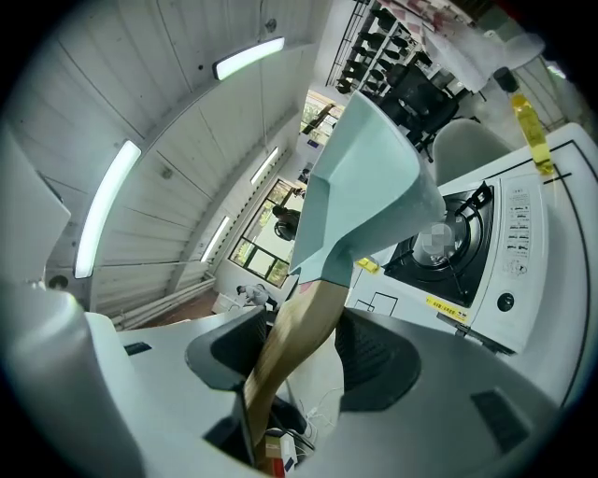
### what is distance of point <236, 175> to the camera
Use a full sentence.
The image puts point <236, 175> at a depth of 2.83 m.

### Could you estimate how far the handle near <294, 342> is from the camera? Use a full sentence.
From the viewpoint of this photo, the handle near <294, 342> is 0.06 m away.

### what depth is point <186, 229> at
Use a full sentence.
The z-distance from the camera to point <186, 229> is 2.33 m.

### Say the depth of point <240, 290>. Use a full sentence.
The estimated depth of point <240, 290> from the camera is 3.90 m.

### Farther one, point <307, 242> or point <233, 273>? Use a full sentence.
Out of point <307, 242> and point <233, 273>, the one further from the camera is point <233, 273>.

